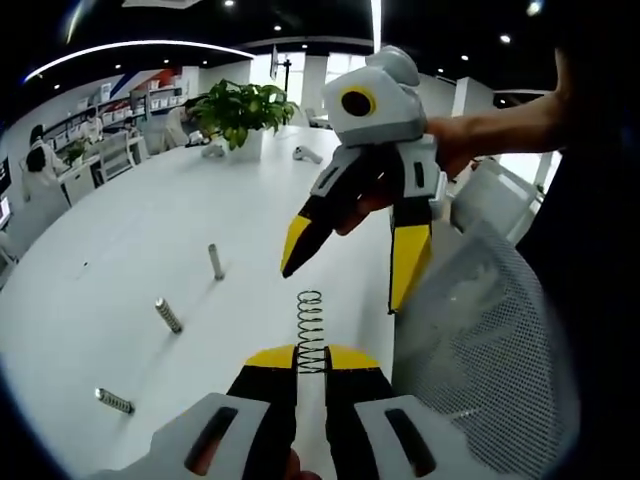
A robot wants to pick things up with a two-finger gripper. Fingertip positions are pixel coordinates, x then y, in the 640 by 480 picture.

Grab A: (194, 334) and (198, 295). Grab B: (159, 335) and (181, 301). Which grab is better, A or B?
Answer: B

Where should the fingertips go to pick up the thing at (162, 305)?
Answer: [[169, 299], [171, 339]]

